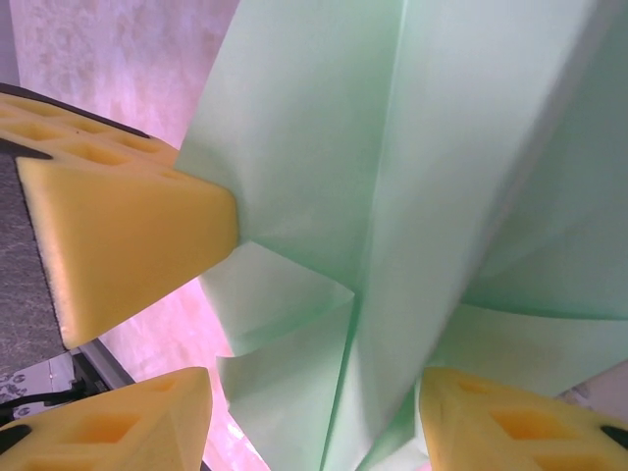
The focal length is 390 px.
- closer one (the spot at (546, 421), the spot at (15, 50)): spot at (546, 421)
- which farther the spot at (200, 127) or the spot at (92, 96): spot at (92, 96)
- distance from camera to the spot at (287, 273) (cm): 10.5
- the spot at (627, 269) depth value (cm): 7.7
